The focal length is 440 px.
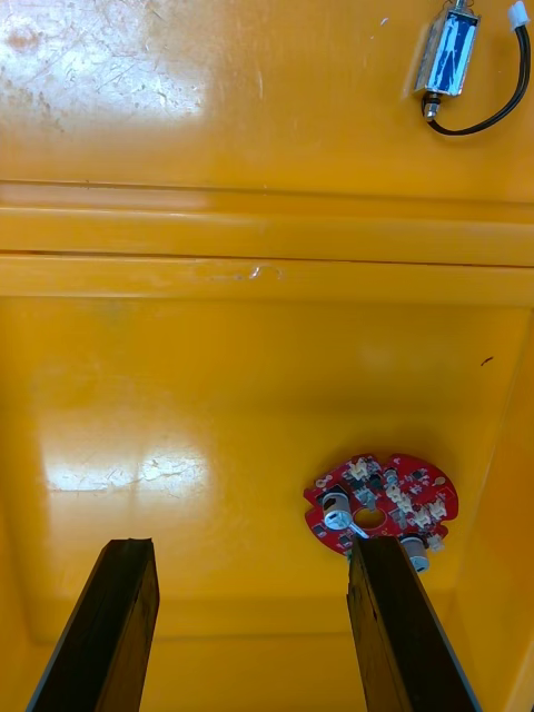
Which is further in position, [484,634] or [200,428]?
[484,634]

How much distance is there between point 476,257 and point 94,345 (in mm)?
183

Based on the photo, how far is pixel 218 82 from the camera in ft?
0.618

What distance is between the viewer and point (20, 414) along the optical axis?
0.242 meters

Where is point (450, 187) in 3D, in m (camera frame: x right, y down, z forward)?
(0.093, -0.076, 0.209)

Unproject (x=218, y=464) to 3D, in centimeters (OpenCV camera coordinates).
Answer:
(-2.3, 7.1, 26.0)

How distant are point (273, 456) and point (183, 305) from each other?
0.105 metres

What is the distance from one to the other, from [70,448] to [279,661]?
0.222 meters

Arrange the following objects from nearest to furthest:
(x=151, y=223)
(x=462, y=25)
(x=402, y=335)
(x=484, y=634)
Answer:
(x=151, y=223) → (x=462, y=25) → (x=402, y=335) → (x=484, y=634)

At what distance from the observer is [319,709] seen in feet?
1.026

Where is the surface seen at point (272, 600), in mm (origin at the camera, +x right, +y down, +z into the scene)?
(11, 180, 305)

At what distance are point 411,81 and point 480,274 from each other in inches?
3.84

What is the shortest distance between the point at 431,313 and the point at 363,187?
0.249 ft

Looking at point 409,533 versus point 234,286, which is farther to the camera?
point 409,533

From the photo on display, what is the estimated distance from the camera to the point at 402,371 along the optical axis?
244 millimetres

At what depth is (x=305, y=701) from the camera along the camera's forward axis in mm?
312

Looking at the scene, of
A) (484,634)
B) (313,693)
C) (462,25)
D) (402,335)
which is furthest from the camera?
(313,693)

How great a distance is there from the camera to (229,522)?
277 mm

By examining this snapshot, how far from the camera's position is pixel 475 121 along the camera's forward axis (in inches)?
7.83

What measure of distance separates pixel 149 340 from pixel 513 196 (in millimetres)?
196

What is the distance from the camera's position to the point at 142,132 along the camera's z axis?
19.4 centimetres

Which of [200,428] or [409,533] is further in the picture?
[409,533]

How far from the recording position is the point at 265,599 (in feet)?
0.999
